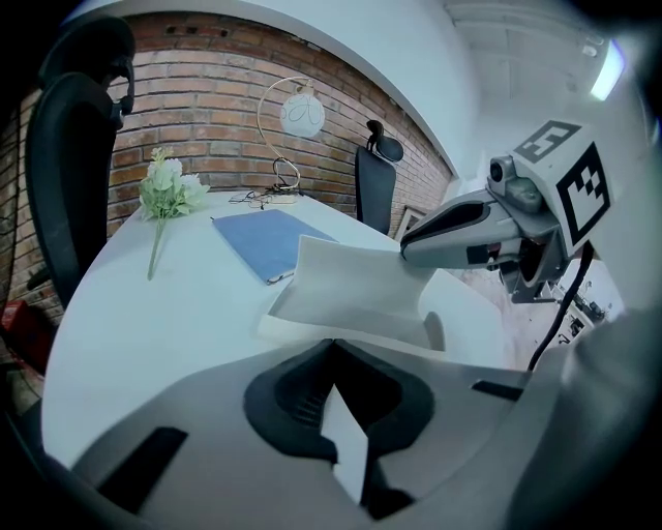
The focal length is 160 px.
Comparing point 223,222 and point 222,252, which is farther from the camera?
point 223,222

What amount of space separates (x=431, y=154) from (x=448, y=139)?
24.2 centimetres

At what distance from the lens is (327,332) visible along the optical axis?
0.417ft

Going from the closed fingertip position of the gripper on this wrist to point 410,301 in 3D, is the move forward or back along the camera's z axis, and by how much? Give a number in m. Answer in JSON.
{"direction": "forward", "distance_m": 0.046}

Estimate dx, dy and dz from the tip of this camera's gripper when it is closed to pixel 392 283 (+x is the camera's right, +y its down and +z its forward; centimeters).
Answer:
(5.2, -3.5, 4.5)

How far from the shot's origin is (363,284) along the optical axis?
157 millimetres

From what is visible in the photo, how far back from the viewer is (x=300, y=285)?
165mm

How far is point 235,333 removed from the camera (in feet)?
0.355

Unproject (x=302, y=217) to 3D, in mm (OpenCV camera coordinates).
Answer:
(-78, -117, 369)

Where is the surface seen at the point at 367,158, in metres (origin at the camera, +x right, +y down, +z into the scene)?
(0.155, -0.496, 0.635)

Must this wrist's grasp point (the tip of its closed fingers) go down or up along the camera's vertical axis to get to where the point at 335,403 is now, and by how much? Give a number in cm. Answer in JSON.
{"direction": "down", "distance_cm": 5.0}

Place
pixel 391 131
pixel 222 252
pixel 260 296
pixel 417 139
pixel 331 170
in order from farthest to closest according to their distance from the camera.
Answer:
pixel 417 139 → pixel 391 131 → pixel 331 170 → pixel 222 252 → pixel 260 296

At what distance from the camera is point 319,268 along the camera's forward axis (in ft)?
0.524

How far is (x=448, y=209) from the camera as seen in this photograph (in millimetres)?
138

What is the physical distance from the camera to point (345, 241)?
0.303m

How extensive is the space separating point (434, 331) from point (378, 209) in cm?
79.9

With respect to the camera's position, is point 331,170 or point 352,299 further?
point 331,170

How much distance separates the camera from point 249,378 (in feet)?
0.329

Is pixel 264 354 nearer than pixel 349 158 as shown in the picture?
Yes

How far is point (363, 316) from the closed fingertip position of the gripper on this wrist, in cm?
4.7

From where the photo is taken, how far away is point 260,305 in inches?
5.40

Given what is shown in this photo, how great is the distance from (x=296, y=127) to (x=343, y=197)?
60.2 centimetres

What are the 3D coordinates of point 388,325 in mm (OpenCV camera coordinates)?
(55, 61, 149)

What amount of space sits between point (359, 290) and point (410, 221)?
5.431ft

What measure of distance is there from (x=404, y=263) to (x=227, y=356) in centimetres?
17.4

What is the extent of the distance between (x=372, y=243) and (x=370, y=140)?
76.0cm

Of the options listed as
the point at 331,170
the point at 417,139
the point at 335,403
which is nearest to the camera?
the point at 335,403
